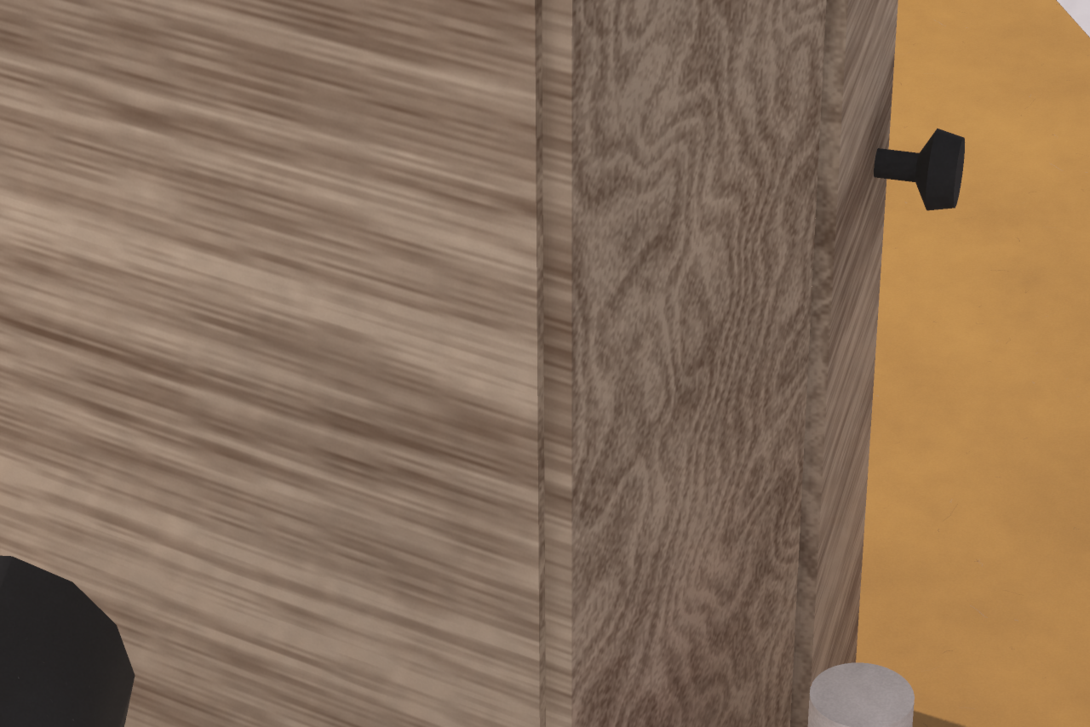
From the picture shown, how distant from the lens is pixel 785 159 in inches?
35.60

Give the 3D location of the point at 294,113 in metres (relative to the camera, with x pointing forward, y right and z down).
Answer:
(0.812, -0.067, -0.067)

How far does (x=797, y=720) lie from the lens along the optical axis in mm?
1049

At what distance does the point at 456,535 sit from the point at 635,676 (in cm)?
8.6

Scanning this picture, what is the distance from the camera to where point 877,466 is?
130.8cm

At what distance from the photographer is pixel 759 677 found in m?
1.00

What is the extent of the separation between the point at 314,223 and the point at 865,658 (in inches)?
17.40

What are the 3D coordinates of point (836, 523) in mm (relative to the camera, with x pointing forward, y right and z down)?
(1049, 101, 55)

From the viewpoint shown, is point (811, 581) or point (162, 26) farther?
point (811, 581)

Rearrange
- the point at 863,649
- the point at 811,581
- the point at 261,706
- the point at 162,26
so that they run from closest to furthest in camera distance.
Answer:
the point at 162,26
the point at 261,706
the point at 811,581
the point at 863,649

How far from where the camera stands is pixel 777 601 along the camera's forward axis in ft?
3.28

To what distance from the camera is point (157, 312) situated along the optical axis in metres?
0.88

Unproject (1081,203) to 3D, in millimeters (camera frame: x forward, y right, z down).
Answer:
(1502, 265, -79)

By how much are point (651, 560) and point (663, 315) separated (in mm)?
82

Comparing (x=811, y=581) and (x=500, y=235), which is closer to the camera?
(x=500, y=235)

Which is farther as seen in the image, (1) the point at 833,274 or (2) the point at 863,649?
(2) the point at 863,649

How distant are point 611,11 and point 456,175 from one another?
60 mm

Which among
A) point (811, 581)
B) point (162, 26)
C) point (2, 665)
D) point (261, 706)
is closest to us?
point (2, 665)

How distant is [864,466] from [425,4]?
15.38 inches

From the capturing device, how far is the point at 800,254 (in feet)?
3.07

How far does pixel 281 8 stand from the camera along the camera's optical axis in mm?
796

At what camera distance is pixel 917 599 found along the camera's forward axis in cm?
122.8

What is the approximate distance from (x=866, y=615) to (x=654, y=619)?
32.5 cm
